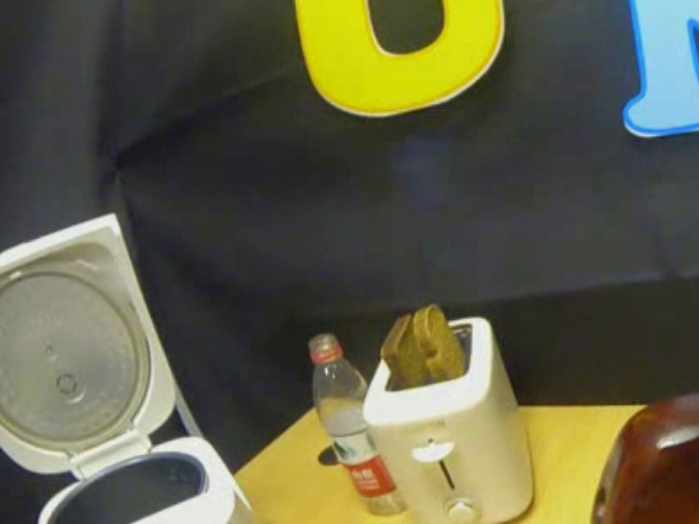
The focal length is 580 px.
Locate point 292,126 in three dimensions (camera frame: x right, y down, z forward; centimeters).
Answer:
(-9.3, -20.7, 78.7)

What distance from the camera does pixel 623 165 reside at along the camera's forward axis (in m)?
0.559

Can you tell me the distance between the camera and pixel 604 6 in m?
0.528

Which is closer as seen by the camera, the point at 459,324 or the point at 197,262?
the point at 459,324

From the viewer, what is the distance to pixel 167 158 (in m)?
0.908

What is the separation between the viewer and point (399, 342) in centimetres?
54.6

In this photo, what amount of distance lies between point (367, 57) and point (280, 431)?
0.688m

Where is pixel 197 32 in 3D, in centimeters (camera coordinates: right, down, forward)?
(-29.3, -40.0, 84.3)

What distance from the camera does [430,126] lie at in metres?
0.686

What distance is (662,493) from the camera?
0.065 metres

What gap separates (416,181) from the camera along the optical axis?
2.345ft

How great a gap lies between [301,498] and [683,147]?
64.9 centimetres

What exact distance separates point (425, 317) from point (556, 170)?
0.796ft

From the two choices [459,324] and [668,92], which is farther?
[459,324]

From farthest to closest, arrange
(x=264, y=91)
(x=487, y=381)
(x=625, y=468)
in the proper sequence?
1. (x=264, y=91)
2. (x=487, y=381)
3. (x=625, y=468)

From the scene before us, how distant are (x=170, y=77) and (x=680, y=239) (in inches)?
32.41

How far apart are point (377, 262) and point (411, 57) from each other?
305 mm

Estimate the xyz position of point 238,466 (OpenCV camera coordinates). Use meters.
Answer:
(-0.257, 0.429, 1.060)

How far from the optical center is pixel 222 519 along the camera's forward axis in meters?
0.342

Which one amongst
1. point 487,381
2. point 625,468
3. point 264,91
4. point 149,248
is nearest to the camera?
point 625,468

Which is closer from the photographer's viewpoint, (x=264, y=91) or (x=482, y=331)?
(x=482, y=331)

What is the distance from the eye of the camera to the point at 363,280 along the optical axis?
80.1 cm

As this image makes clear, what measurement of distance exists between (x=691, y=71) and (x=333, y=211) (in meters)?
0.496
